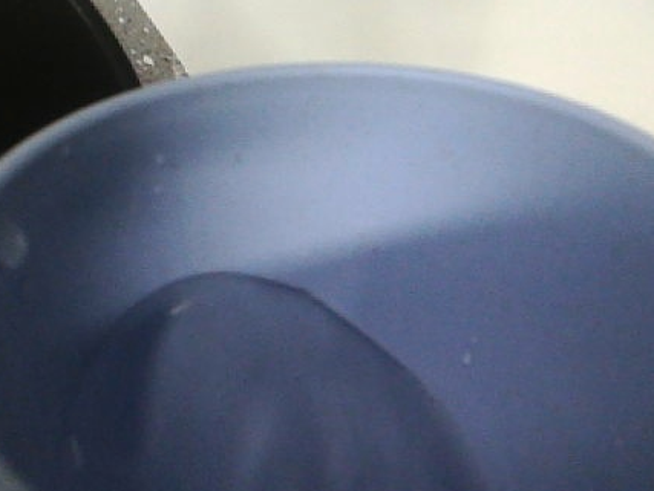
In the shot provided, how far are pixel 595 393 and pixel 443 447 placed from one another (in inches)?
1.34

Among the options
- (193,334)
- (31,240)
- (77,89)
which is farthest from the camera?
(77,89)

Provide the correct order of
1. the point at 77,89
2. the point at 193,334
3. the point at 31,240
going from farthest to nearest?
the point at 77,89
the point at 193,334
the point at 31,240

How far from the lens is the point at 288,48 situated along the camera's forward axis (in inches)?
15.68

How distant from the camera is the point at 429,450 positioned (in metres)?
0.121

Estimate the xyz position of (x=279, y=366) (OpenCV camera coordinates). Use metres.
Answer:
(-0.007, 0.018, 0.114)

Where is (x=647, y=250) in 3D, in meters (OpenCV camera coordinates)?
(0.039, 0.001, 0.091)

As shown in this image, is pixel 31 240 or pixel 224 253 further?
pixel 224 253

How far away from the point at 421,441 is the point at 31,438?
62mm

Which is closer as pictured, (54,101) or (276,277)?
(276,277)

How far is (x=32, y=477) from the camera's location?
0.081 metres

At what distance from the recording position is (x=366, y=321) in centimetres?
11.9

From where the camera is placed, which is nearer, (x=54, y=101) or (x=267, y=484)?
(x=267, y=484)

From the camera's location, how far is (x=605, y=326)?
0.313 feet

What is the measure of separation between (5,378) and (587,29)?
302 millimetres

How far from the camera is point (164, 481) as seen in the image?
84 millimetres

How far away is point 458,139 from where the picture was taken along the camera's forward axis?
10.5 centimetres

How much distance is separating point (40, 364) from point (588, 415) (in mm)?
65

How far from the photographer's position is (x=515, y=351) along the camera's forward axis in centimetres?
10.8

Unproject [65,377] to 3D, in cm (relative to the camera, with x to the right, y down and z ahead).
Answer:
(-3.1, 1.6, 9.1)

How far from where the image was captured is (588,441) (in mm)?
90

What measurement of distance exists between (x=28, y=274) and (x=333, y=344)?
48mm

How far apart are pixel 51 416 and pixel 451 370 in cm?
5.9
